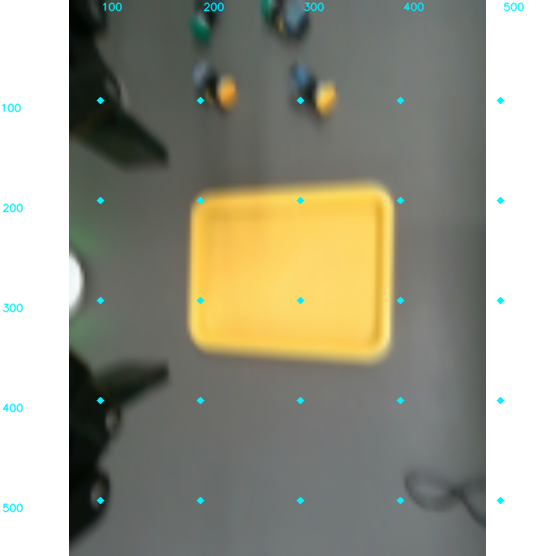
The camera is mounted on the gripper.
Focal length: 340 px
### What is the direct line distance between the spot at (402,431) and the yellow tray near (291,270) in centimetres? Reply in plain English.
The distance is about 30.6 centimeters.

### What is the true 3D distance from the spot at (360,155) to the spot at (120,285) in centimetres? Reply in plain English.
approx 50.6 centimeters

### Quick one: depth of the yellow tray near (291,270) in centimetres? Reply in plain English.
The yellow tray near (291,270) sits about 56.7 centimeters away.

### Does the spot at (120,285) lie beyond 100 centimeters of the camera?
no

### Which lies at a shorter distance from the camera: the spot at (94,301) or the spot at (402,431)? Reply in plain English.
The closer one is the spot at (402,431).

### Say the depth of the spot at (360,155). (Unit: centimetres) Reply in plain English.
The depth is 54.2 centimeters.

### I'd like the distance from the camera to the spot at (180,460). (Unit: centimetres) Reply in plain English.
The depth is 62.0 centimeters.

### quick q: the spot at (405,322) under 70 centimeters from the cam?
yes

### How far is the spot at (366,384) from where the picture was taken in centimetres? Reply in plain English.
Looks like 53.3 centimeters.

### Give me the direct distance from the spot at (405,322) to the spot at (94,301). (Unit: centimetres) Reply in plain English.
~59.1 centimeters

